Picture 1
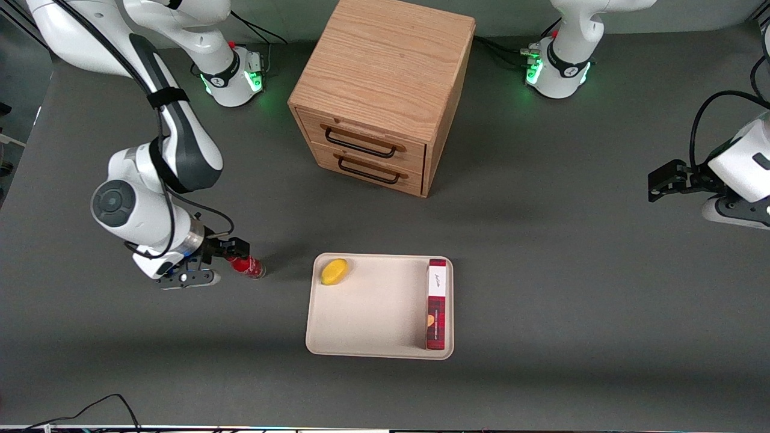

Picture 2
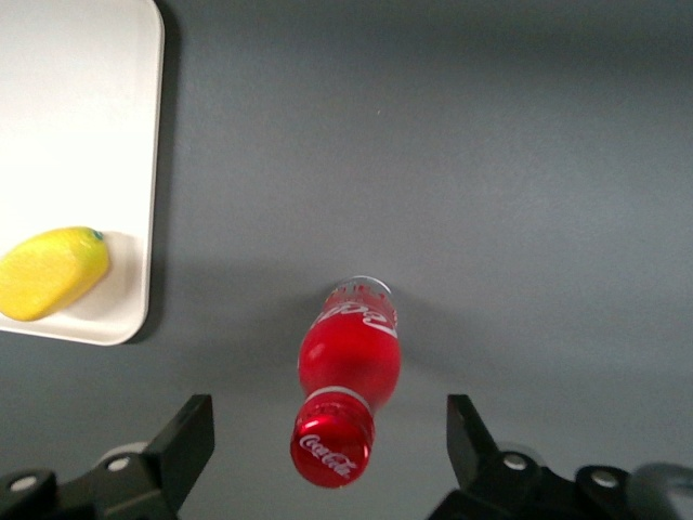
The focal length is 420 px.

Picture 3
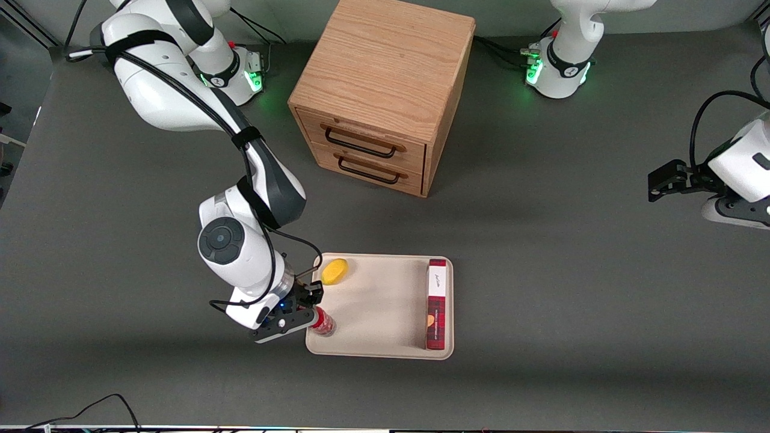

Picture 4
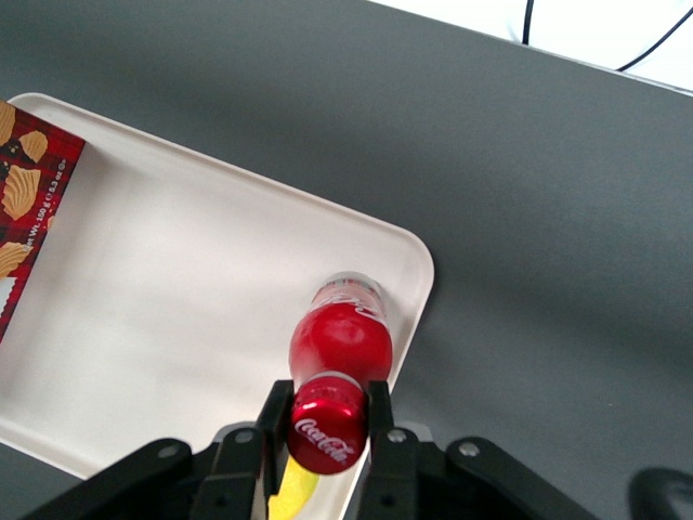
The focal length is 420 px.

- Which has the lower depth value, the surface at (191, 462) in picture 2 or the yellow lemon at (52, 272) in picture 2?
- the surface at (191, 462) in picture 2
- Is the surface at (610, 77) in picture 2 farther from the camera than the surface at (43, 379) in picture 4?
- no
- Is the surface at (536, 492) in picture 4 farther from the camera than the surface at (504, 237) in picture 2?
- no
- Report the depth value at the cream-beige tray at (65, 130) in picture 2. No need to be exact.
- 307 millimetres
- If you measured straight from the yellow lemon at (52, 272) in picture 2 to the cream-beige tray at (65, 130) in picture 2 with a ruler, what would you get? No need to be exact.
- 110 millimetres
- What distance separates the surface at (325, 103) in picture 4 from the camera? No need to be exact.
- 331 millimetres
